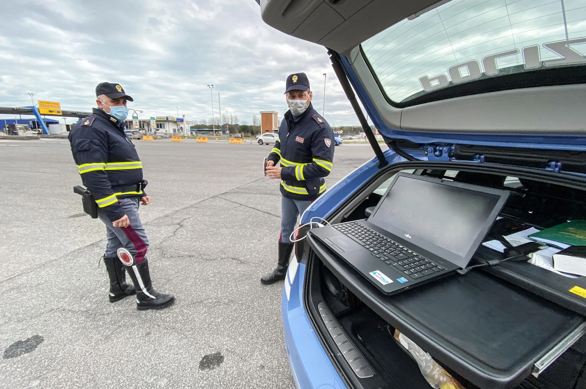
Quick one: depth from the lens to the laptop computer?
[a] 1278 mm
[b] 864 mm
b
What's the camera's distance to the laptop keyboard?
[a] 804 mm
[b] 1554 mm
a
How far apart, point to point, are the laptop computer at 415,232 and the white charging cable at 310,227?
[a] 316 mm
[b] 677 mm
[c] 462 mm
a
